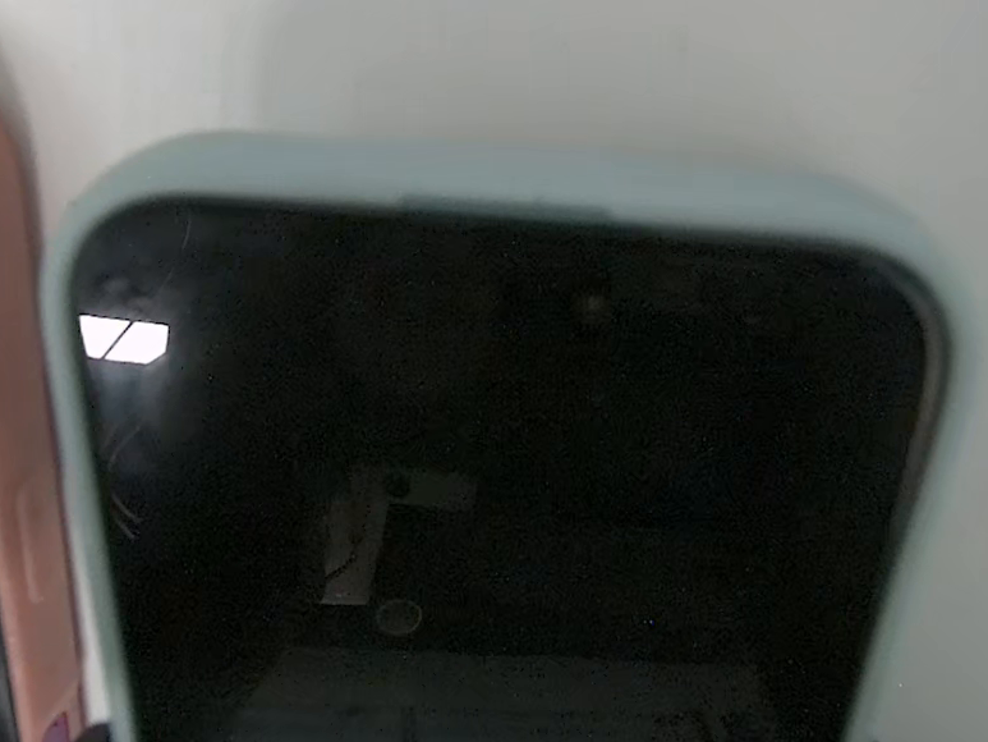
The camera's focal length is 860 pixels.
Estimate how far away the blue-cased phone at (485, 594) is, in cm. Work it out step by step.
Actual span ≈ 7.3 cm
Opposite edges: (79, 594), (895, 594)
Apparent span = 895 - 79 = 816 px
Distance = focal length × actual span / apparent span = 860 × 7.3 / 816 = 7.7 cm
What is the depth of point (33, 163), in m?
0.101
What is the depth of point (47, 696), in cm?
12.4
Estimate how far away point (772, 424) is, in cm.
7.1
